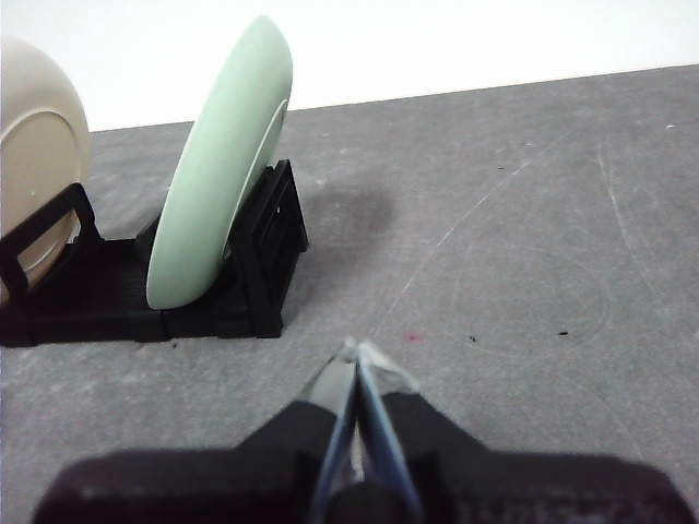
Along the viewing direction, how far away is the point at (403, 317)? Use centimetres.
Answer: 32.7
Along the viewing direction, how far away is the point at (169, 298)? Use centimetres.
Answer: 28.6
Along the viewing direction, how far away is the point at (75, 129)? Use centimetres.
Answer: 38.0
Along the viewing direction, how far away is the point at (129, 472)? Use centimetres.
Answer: 5.4
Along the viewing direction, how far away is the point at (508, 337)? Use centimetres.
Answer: 29.8
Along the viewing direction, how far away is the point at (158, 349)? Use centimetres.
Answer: 33.2
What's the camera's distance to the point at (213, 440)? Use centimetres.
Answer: 26.4
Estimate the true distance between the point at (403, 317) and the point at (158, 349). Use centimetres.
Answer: 16.6
